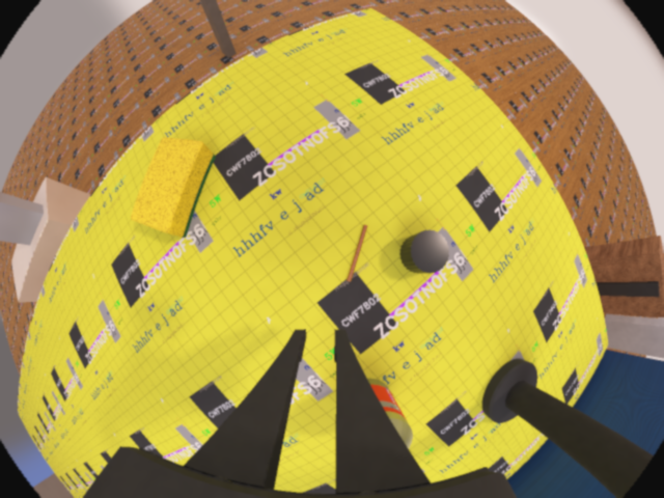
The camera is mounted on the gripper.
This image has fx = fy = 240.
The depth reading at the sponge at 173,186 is 19.4 cm.
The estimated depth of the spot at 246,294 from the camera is 22.2 cm.
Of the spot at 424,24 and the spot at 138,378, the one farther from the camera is the spot at 424,24.
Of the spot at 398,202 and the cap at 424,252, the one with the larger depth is the spot at 398,202.
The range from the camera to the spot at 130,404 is 20.0 cm.
